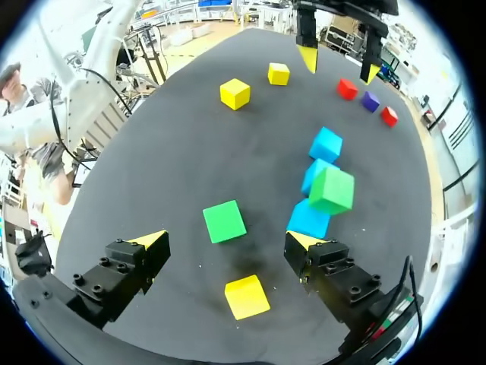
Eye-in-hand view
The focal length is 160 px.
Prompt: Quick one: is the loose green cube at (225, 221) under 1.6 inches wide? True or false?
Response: true

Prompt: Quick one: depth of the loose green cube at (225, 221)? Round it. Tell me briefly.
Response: The estimated depth of the loose green cube at (225, 221) from the camera is 0.13 meters.

